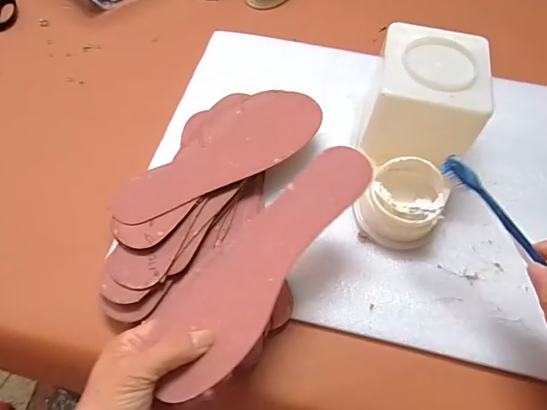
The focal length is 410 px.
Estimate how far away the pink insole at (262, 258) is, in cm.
31.3
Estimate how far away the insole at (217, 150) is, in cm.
42.1
